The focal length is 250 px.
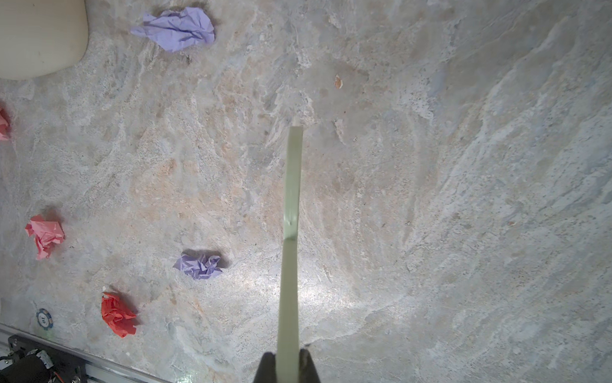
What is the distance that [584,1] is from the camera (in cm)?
23.2

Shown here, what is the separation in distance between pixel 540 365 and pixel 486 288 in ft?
0.28

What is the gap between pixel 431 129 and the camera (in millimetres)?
256

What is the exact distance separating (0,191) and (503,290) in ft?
2.46

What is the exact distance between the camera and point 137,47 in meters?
0.31

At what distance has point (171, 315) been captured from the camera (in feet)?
1.11

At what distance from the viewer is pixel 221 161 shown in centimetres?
30.3

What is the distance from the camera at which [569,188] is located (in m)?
0.24

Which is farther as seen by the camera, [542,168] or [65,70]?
[65,70]

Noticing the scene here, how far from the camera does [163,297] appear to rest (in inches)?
13.36

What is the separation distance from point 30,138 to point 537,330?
27.32 inches

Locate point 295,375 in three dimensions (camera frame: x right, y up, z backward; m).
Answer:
(-0.003, -0.053, -0.072)

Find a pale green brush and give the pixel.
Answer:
[293, 182]

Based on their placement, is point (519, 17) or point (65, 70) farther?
point (65, 70)

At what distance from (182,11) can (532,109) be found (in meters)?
0.35

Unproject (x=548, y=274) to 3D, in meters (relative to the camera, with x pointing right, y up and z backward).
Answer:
(0.216, -0.072, -0.246)

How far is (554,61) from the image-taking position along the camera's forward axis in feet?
0.78

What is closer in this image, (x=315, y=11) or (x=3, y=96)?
(x=315, y=11)
